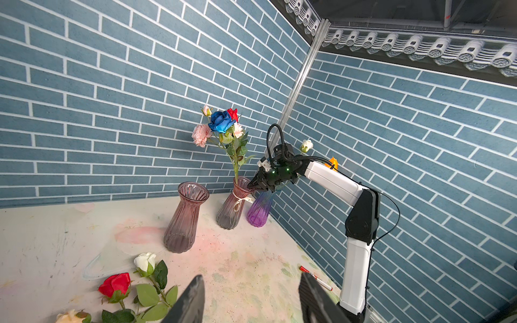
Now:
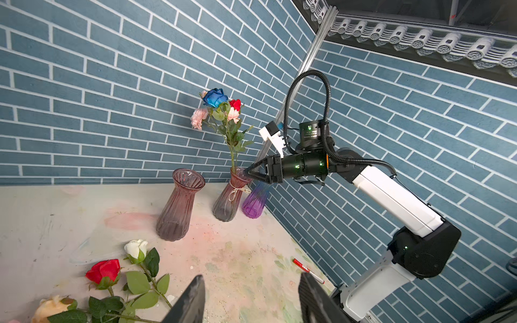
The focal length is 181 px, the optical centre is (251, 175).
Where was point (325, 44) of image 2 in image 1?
[320, 54]
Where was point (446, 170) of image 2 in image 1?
[447, 170]
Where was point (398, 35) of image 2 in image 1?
[390, 42]
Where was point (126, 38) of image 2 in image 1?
[132, 64]
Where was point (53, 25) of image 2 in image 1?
[67, 59]
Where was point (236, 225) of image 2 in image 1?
[241, 234]
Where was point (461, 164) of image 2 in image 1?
[462, 164]
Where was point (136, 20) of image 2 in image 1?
[140, 47]
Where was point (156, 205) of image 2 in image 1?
[163, 218]
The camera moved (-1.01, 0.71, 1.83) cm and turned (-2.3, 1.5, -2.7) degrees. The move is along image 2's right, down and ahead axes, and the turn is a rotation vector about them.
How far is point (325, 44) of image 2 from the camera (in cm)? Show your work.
Match in image 1: (320, 54)
Lens distortion: small, but non-square pixels can throw off triangulation
Depth by eye ≈ 88.8 cm
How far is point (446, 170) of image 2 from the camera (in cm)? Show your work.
Match in image 1: (447, 170)
Lens distortion: small
Corrected for the turn = (447, 170) rotated by (2.3, -1.5, 2.7) degrees = (437, 172)
Disparity in x = 437 - 446 = -9 px, too small to triangulate
Depth by eye ≈ 60.9 cm
